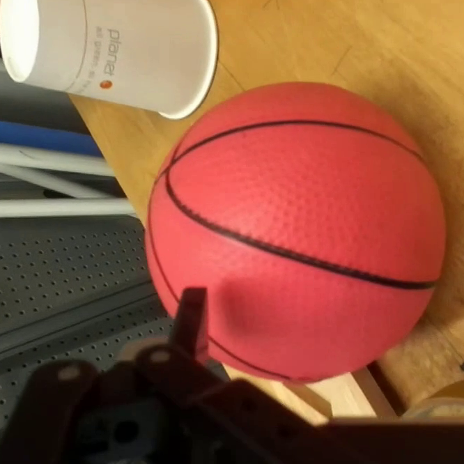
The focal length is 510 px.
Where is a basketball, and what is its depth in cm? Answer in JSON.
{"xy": [304, 218], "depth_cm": 15.7}
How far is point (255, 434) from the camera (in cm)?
8.4
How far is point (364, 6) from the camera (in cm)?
24.5
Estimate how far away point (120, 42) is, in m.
0.290
